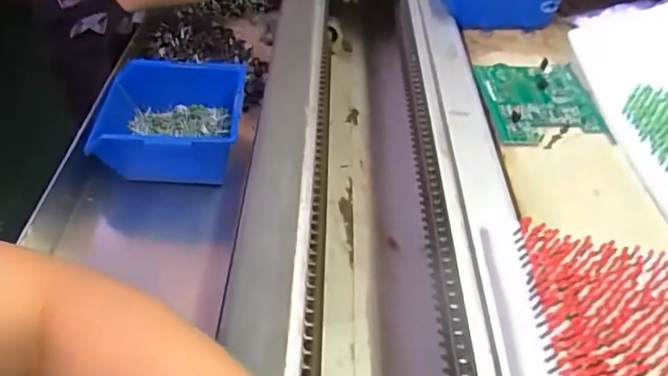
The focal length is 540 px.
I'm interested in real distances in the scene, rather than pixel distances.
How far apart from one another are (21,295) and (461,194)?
314mm

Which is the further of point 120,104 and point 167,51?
point 167,51

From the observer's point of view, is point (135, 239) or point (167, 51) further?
point (167, 51)

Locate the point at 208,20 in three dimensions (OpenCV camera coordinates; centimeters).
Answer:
(-16.2, -21.5, 67.2)

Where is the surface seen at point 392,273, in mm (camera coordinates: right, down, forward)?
(48, 75, 507)

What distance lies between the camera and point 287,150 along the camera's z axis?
437 millimetres

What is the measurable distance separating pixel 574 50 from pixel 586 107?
2.62 inches

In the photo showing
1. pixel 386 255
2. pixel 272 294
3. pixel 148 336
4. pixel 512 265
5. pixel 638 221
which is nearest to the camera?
pixel 148 336

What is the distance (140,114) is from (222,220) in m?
0.13

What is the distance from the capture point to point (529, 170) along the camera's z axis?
0.49 meters

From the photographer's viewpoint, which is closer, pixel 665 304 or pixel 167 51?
pixel 665 304

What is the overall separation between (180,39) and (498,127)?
34.3 cm

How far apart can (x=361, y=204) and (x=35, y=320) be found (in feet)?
1.21

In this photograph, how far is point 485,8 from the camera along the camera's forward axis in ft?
2.06

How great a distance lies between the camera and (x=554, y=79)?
565mm

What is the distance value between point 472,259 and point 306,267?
112mm

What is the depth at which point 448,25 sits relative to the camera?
2.017 feet

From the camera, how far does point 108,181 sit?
18.28 inches

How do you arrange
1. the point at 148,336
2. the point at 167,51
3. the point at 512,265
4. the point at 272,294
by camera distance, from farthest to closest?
the point at 167,51 > the point at 512,265 > the point at 272,294 > the point at 148,336

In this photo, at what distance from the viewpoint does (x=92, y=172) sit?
0.45 meters

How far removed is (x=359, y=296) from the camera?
49.0cm

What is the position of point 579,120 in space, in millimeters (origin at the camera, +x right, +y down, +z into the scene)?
(214, -61, 535)

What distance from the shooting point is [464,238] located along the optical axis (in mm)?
408
